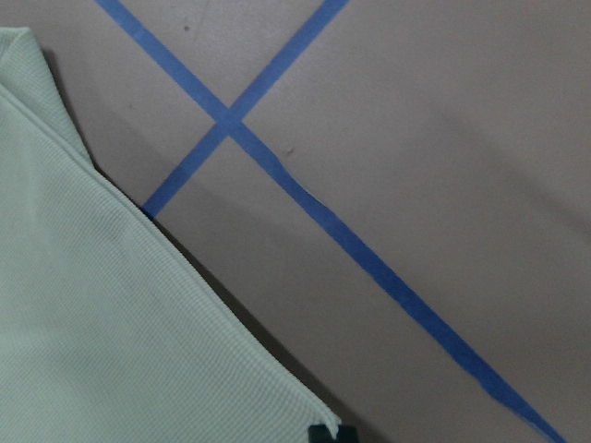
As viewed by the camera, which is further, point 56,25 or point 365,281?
point 56,25

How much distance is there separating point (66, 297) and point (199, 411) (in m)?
0.101

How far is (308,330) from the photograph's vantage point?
0.219 meters

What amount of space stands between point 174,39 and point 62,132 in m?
0.087

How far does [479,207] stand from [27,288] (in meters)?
0.252

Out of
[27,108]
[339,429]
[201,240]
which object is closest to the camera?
[339,429]

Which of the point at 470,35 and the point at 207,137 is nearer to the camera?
the point at 470,35

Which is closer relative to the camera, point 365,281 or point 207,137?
point 365,281

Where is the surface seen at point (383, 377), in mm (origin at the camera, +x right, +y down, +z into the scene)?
(43, 77, 209)

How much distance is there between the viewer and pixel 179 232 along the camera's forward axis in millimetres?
238

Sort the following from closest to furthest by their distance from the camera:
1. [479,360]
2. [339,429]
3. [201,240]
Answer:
[339,429] < [479,360] < [201,240]

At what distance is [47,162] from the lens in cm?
24.5

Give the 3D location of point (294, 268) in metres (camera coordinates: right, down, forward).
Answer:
(-0.001, 0.025, 0.222)

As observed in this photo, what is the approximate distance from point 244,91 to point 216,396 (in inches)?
6.20

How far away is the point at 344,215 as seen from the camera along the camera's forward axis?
0.217m

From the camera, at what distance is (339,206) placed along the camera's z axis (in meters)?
0.218

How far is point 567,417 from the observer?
0.191 metres

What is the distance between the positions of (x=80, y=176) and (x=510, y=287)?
0.759ft

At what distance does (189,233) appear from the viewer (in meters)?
0.236

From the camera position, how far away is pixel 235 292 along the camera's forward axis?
0.229m

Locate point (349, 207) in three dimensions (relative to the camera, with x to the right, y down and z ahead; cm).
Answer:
(2.7, -0.7, 21.7)

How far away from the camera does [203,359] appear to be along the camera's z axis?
0.207 m

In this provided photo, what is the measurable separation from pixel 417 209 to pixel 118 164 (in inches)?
6.69
